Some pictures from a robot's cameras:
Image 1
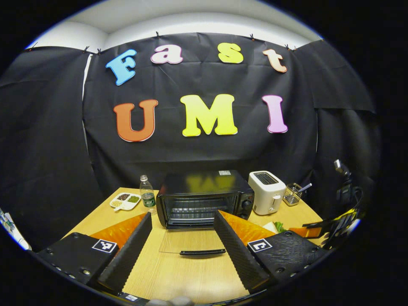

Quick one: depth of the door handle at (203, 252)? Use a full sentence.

The camera is separated from the door handle at (203, 252) by 32.9 centimetres.

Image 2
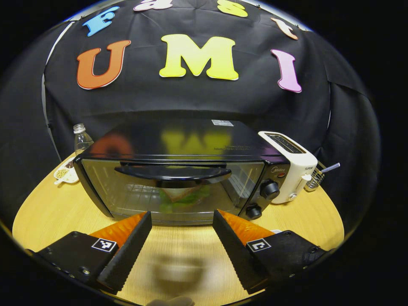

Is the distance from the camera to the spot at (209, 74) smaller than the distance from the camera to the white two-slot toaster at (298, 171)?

nope

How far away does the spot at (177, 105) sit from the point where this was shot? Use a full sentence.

The depth of the spot at (177, 105) is 54.3 centimetres.

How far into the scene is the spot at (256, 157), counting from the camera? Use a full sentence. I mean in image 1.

Looking through the camera, the spot at (256, 157) is about 87.1 centimetres away.

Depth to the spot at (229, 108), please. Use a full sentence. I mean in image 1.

The camera depth at the spot at (229, 108) is 83.1 centimetres.

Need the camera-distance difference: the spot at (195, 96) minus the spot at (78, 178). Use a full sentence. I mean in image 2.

From the viewpoint, the spot at (195, 96) is farther than the spot at (78, 178) by approximately 24.0 centimetres.

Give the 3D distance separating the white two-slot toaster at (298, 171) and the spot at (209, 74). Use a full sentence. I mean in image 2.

The spot at (209, 74) lies at a distance from the white two-slot toaster at (298, 171) of about 53.0 centimetres.

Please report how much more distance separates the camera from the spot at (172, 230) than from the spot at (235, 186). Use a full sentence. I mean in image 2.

The offset in depth of the spot at (172, 230) relative to the spot at (235, 186) is 5.0 centimetres.

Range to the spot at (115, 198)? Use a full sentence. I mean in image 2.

The depth of the spot at (115, 198) is 18.3 centimetres.

